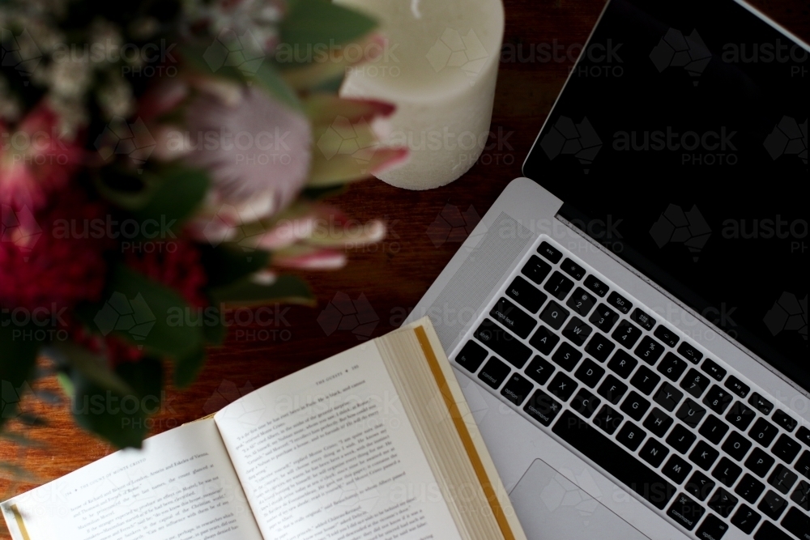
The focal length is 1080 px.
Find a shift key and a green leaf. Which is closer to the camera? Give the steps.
Shift key: pixel (503, 343), depth ≈ 73.9 cm
Green leaf: pixel (264, 292), depth ≈ 54.3 cm
Compare the depths: 54.3 < 73.9
Closer: green leaf
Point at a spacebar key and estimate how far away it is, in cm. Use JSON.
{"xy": [615, 459], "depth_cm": 73.4}
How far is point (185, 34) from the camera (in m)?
0.482
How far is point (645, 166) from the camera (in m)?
0.703
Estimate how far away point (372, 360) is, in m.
0.736
